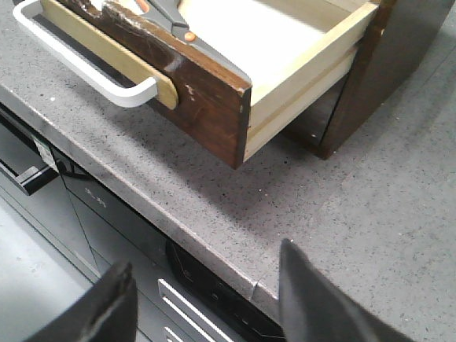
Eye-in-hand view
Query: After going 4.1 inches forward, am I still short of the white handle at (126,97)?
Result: yes
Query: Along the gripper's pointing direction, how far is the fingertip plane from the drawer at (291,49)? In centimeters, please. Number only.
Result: 27.7
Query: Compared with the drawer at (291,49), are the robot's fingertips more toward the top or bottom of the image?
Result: bottom
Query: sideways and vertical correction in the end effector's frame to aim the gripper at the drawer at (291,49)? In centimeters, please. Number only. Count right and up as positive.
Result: +7.6, +5.8
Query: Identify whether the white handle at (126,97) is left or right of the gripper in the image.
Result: left
